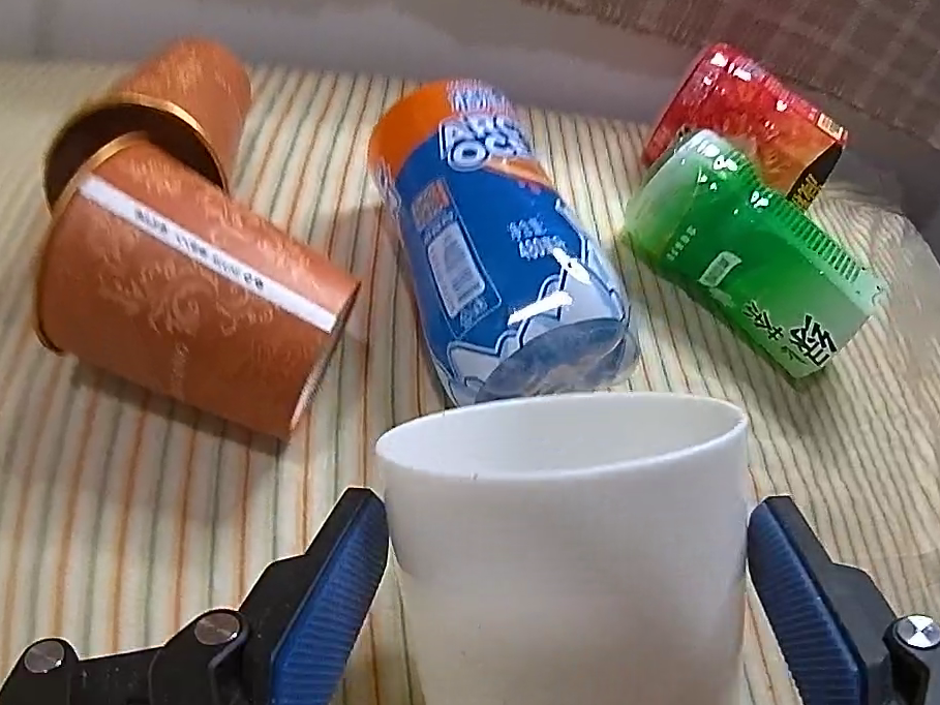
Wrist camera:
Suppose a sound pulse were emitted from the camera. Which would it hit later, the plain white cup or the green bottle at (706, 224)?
the green bottle
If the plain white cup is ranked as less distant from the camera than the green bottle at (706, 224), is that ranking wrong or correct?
correct
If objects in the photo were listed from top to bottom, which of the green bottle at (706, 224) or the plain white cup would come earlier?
the green bottle
